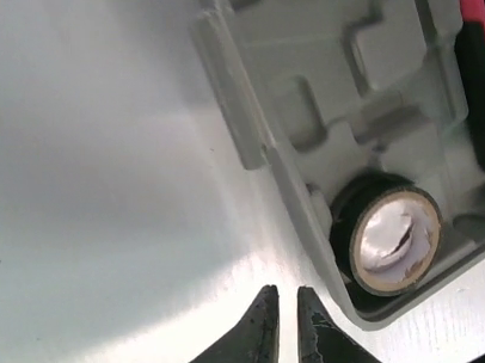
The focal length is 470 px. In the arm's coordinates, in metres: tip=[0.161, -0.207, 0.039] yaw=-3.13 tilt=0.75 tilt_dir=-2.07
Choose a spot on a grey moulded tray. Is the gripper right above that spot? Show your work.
Grey moulded tray: at (326, 49)
Where the gripper would land: (253, 273)
Gap right in the image: about 0.024 m
Gap up in the image: about 0.080 m
Image right, in the arm's axes = (cos(yaw), sin(yaw)) = (cos(-3.13), sin(-3.13)) = (-1.000, -0.012)
Image up, in the arm's axes = (-sin(yaw), cos(yaw)) = (0.012, -1.000)
Move = gap right * image right + gap up * image up = 0.024 * (-1.000, -0.012) + 0.080 * (0.012, -1.000) = (-0.023, -0.080) m
New position = tip + move = (0.161, -0.207) + (-0.023, -0.080) = (0.138, -0.287) m
Distance to move = sqrt((-0.023)^2 + (-0.080)^2) = 0.083 m
Lined up (within 0.02 m)? 0.083 >= 0.02, so no
